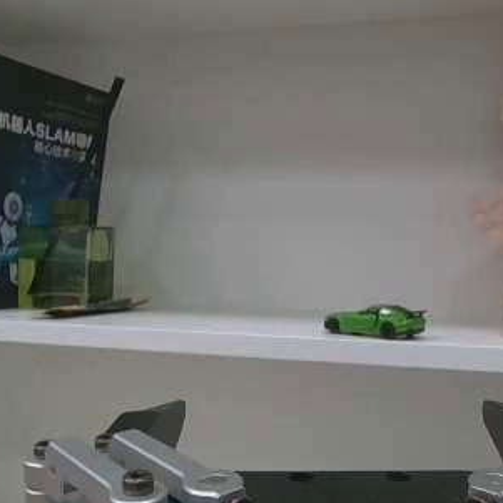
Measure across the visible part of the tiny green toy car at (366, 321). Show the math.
Real size ≈ 7.9 cm
Edges: (325, 321), (425, 321)
Size in pixels = 425 - 325 = 100 px
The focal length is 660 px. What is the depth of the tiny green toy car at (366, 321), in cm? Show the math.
Distance from the camera = focal length * real size / size in pixels = 660 * 7.9 / 100 = 52.1 cm
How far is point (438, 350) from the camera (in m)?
0.474
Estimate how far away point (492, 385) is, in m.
0.690
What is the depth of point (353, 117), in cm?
72.4
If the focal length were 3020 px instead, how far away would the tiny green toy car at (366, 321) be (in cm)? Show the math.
Distance from the camera = focal length * real size / size in pixels = 3020 * 7.9 / 100 = 238.6 cm
